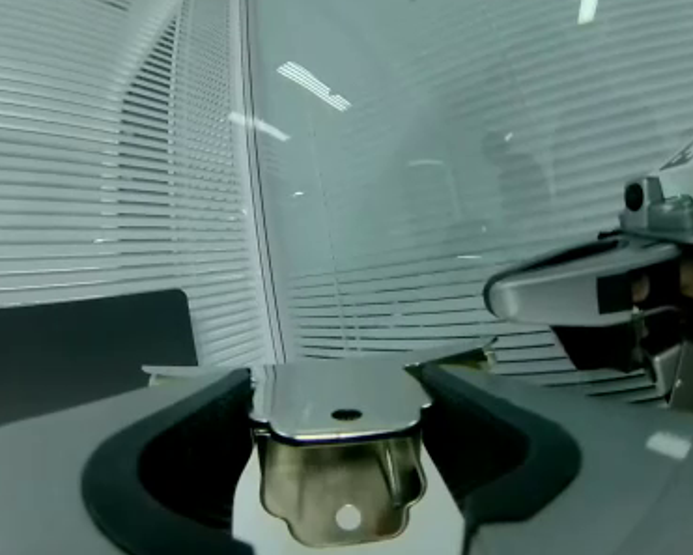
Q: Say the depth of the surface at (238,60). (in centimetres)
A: 59.1 centimetres.
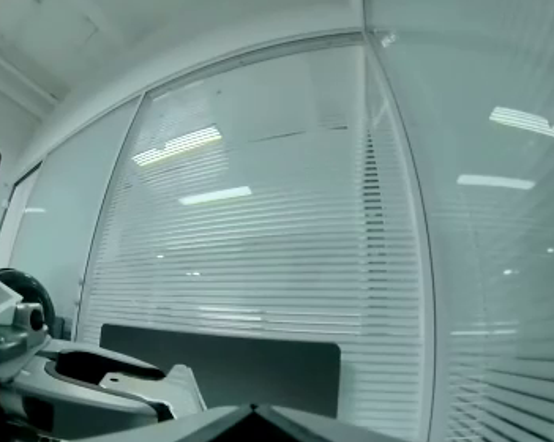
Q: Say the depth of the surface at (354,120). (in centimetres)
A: 78.7 centimetres.
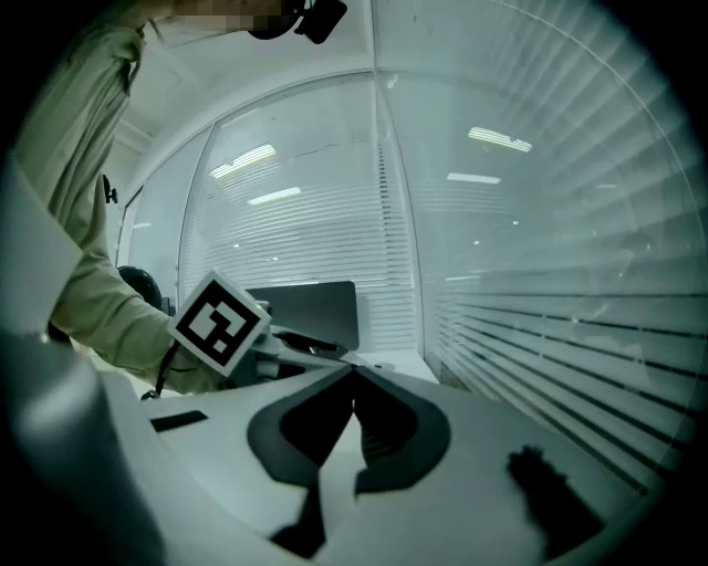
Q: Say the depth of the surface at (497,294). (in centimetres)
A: 22.6 centimetres.
